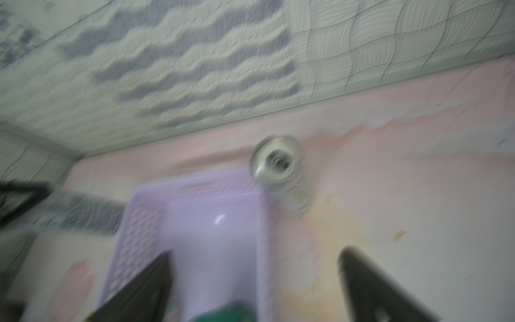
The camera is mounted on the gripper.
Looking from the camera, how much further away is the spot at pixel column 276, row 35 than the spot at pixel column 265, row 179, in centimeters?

I'd say 12.2 cm.

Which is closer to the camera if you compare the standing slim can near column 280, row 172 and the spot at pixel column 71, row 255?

Closer: the standing slim can near column 280, row 172

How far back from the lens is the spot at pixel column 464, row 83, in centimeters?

29.6 cm.

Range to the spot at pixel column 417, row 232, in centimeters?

The spot at pixel column 417, row 232 sits about 23.6 cm away.

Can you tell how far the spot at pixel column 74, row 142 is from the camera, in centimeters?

It's 59.8 cm away.

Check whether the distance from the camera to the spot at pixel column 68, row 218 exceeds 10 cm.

yes

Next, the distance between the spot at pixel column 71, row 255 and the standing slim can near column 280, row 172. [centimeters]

Around 57.4 cm.

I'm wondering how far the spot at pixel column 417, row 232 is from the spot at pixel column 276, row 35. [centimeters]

34.3 cm

